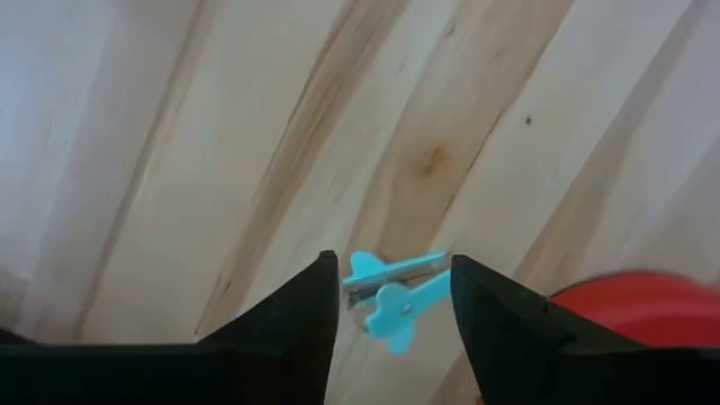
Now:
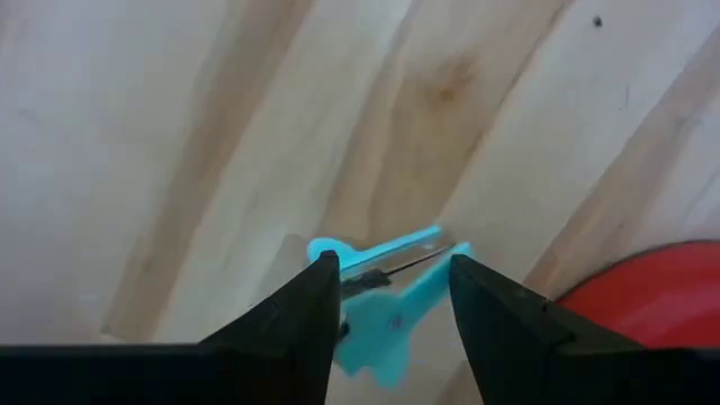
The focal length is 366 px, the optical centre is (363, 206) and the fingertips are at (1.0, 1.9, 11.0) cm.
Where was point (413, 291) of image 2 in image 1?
[420, 291]
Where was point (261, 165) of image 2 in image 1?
[308, 213]
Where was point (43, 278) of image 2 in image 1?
[159, 294]
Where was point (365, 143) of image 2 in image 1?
[376, 198]
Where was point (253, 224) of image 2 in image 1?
[301, 252]
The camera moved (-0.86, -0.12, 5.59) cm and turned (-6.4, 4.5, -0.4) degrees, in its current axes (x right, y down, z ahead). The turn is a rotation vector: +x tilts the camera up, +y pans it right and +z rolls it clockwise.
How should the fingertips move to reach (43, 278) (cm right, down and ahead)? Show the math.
In image 1: (159, 294)
Lens distortion: small
Corrected for the turn = (159, 294) rotated by (6.4, -4.5, 0.4) degrees = (124, 253)
Parallax in x = 124 - 43 = 81 px
Pixels from centre = 124 - 363 = -239 px
Depth = (focal length * move right - pixels from centre * move ahead) / parallax = (366 * (-0.86) - (-239) * 5.59) / 81 = (-314.76 - (-1336.01)) / 81 = 1021.25 / 81 = 12.6 cm
Right of the camera: about -11.2 cm
Down from the camera: about 2.5 cm
From the fingertips = (right, down, depth) - fingertips = (-11.2, 2.5, 12.6) - (1.0, 1.9, 11.0) = (-12.2, 0.6, 1.6) cm
Is that point where the fingertips would close? no
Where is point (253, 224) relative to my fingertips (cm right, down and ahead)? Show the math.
In image 1: (301, 252)
Lens distortion: small, but there's too little parallax to triangulate reliably
Depth: about 11.9 cm
Right of the camera = (x - centre x) * depth / focal length = (253 - 363) * 11.9 / 366 = -3.6 cm
Down from the camera = (y - centre y) * depth / focal length = (224 - 206) * 11.9 / 366 = 0.6 cm
From the fingertips = (right, down, depth) - fingertips = (-3.6, 0.6, 11.9) - (1.0, 1.9, 11.0) = (-4.6, -1.3, 0.9) cm
Is that point where the fingertips would close? maybe
